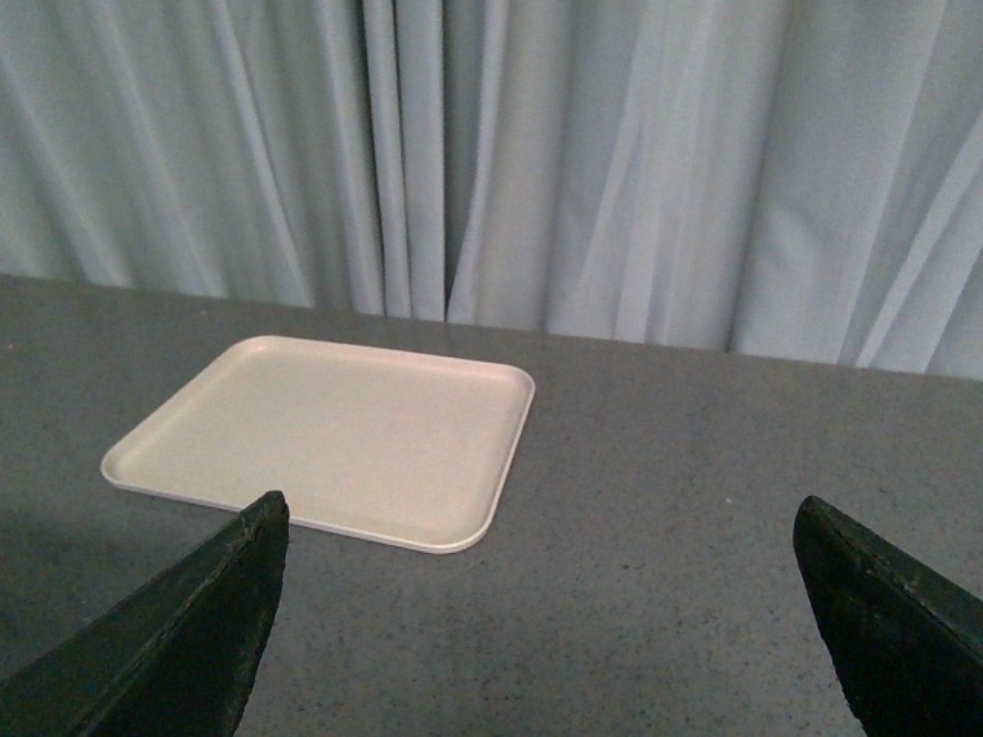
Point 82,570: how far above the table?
~0.0 centimeters
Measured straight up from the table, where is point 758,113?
~22.7 centimeters
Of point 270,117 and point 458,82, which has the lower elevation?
point 270,117
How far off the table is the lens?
~31.3 centimeters
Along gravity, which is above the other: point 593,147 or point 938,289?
point 593,147
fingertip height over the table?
~24.0 centimeters
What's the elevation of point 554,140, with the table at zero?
~19.9 centimeters
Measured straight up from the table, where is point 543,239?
~10.1 centimeters
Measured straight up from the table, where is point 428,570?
~0.0 centimeters
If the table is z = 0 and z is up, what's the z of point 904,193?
~17.8 centimeters
